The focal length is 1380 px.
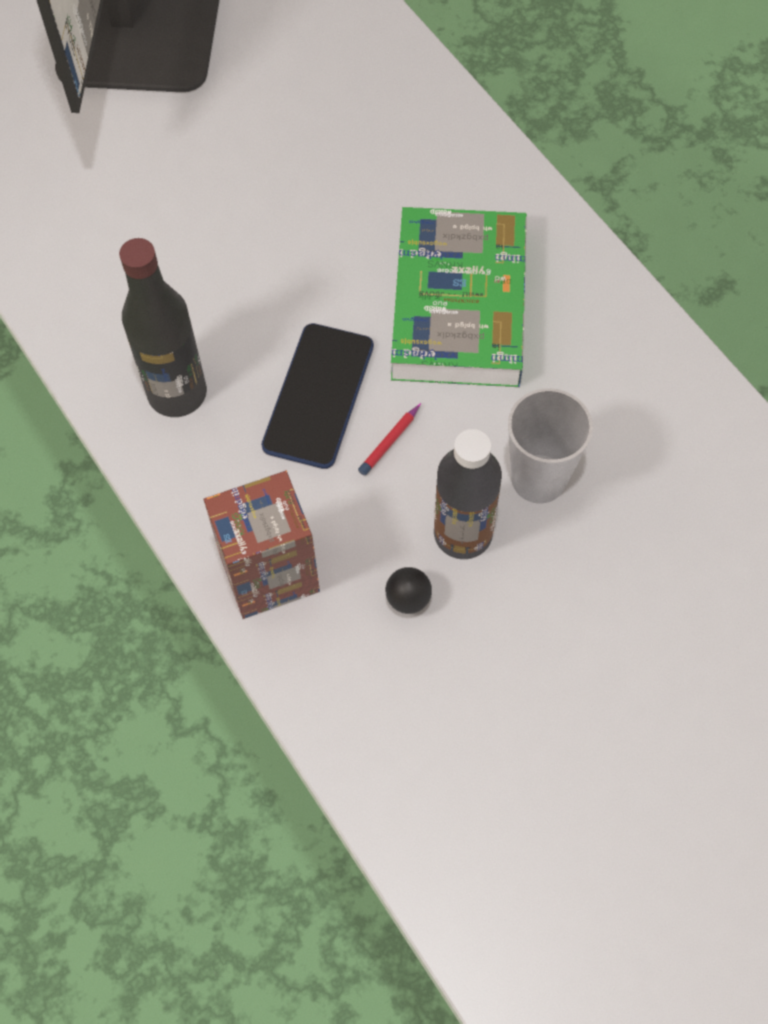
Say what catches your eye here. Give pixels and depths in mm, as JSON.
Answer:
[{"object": "bottle", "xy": [160, 334], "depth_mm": 1220}, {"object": "phone", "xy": [318, 396], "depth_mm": 1349}]

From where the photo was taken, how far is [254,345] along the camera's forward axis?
1.384 meters

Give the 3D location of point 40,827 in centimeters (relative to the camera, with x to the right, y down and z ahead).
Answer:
(-45.8, 42.1, 183.5)

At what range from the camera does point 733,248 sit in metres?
2.221

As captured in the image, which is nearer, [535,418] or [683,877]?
[683,877]

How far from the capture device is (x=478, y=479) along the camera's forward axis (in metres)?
1.156

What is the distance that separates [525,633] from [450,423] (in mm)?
227

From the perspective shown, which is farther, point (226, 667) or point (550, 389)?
point (226, 667)

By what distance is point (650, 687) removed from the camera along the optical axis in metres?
1.229

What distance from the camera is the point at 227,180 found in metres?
1.472

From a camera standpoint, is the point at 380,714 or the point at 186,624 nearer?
the point at 380,714

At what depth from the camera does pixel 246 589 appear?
47.32 inches

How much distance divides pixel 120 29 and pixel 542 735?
0.924 m

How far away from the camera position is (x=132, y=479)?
132.2cm

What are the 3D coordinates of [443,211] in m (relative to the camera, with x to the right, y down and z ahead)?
(0.061, -0.308, 1.411)

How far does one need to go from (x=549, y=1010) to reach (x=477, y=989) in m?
0.060

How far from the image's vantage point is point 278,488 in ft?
3.844

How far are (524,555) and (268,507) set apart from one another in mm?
263
